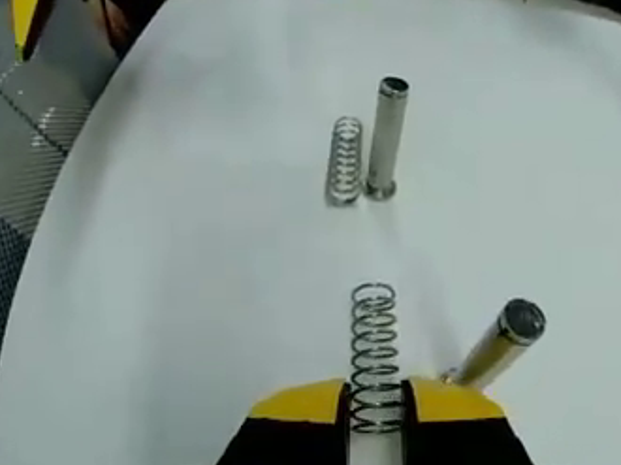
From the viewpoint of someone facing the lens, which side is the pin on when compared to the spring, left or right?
left
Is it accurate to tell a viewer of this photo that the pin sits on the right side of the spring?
yes
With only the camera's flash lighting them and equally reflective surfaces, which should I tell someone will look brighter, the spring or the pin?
the pin
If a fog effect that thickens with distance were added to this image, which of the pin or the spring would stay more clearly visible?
the pin
